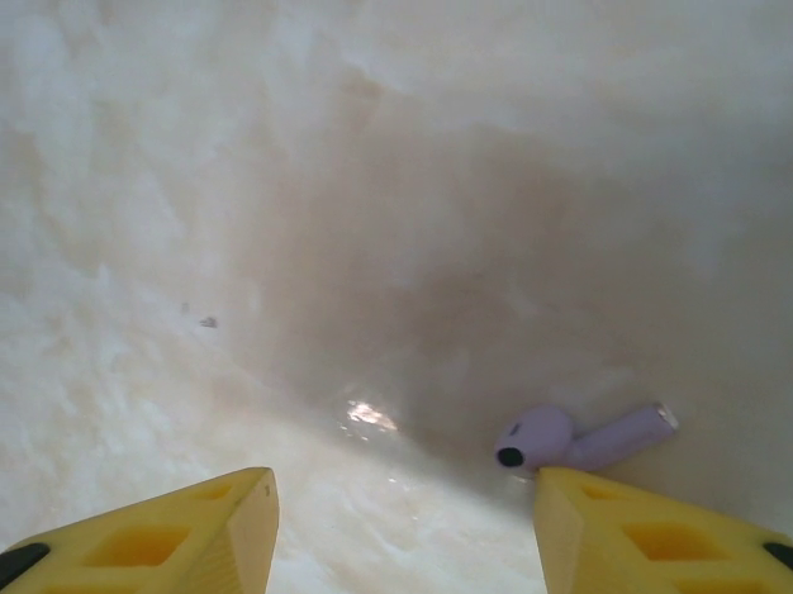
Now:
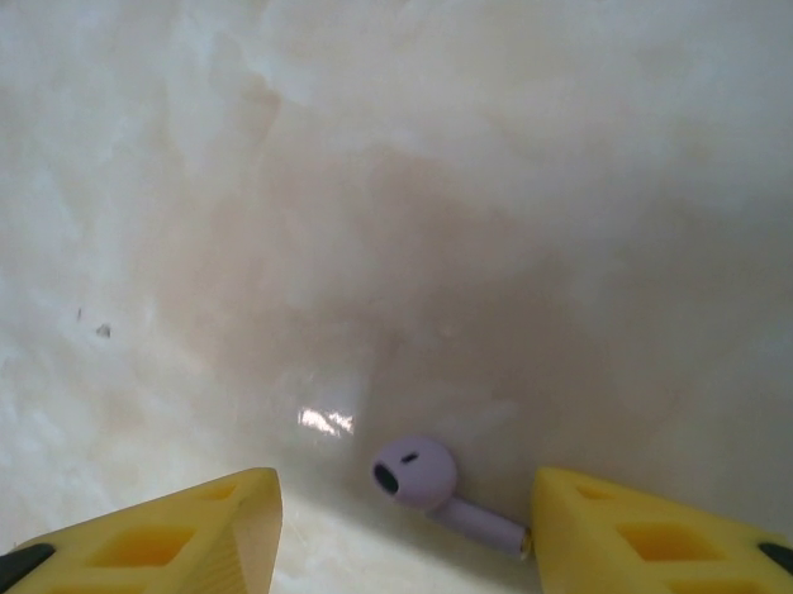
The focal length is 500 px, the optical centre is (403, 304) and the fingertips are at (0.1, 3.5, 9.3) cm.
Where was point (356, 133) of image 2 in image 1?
[456, 115]
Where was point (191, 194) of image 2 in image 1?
[293, 186]
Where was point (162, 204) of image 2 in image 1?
[264, 198]
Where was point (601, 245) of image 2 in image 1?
[715, 209]
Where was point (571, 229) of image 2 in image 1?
[682, 195]
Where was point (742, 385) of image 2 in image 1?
out of view
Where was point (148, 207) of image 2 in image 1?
[250, 201]
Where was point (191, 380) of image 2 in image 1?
[295, 364]
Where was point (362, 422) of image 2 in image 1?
[470, 392]
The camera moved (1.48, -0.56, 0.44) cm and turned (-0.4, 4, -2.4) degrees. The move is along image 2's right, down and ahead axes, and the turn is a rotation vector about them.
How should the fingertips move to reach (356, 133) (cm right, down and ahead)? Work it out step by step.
In image 1: (456, 115)
Lens distortion: small
Corrected for the turn = (456, 115) rotated by (0.4, -4, 2.4) degrees = (429, 114)
Shift in x = 429 - 356 = 73 px
Pixels from centre = 429 - 403 = 26 px
Depth = (focal length · move right - pixels from centre · move ahead) / shift = (500 · 1.48 - 26 · 0.44) / 73 = (740 - 11.44) / 73 = 728.56 / 73 = 10.0 cm
Right of the camera = (x - centre x) · depth / focal length = (356 - 403) · 10.0 / 500 = -0.9 cm
Down from the camera = (y - centre y) · depth / focal length = (133 - 304) · 10.0 / 500 = -3.4 cm
From the fingertips = (right, down, depth) - fingertips = (-0.9, -3.4, 10.0) - (0.1, 3.5, 9.3) = (-1.0, -6.9, 0.7) cm
Between the fingers? no
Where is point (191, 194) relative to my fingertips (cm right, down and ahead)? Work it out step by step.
In image 1: (293, 186)
Lens distortion: small
Corrected for the turn = (293, 186) rotated by (0.4, -4, 2.4) degrees = (261, 175)
Shift in x = 261 - 191 = 70 px
Pixels from centre = 261 - 403 = -142 px
Depth = (focal length · move right - pixels from centre · move ahead) / shift = (500 · 1.48 - (-142) · 0.44) / 70 = (740 - (-62.48)) / 70 = 802.48 / 70 = 11.5 cm
Right of the camera = (x - centre x) · depth / focal length = (191 - 403) · 11.5 / 500 = -4.9 cm
Down from the camera = (y - centre y) · depth / focal length = (194 - 304) · 11.5 / 500 = -2.5 cm
From the fingertips = (right, down, depth) - fingertips = (-4.9, -2.5, 11.5) - (0.1, 3.5, 9.3) = (-5.0, -6.0, 2.2) cm
Between the fingers? no
